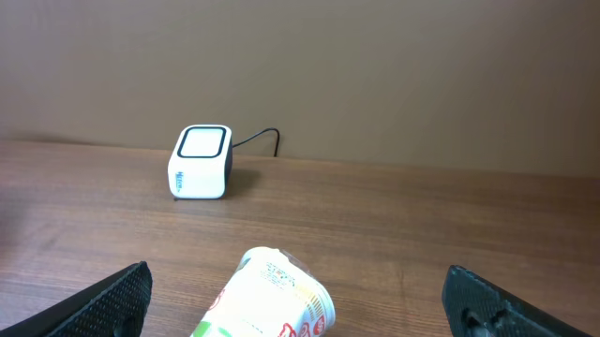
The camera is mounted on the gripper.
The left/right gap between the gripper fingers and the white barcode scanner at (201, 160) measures 15.5cm left.
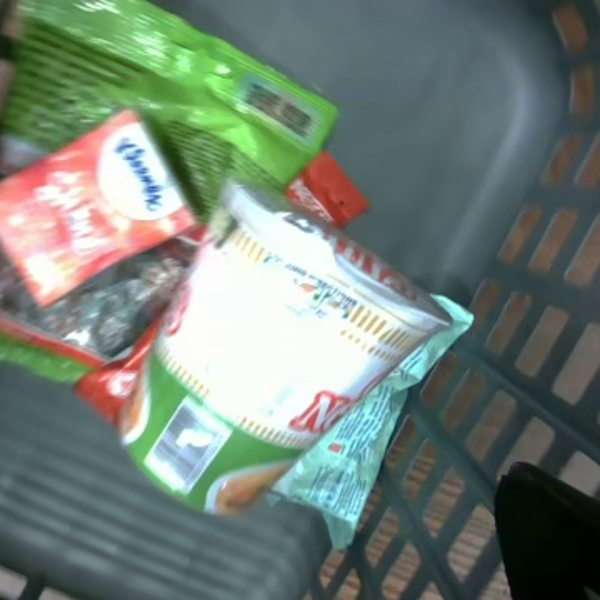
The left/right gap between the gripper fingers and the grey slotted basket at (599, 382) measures 11.5cm right.
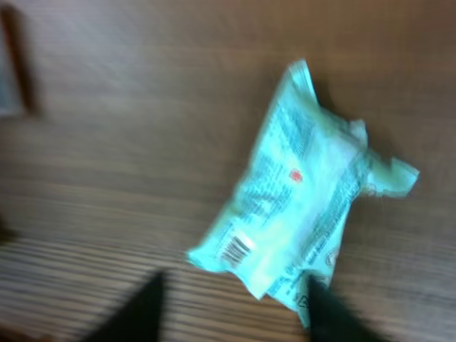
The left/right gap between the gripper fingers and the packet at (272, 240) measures 1.8cm right.
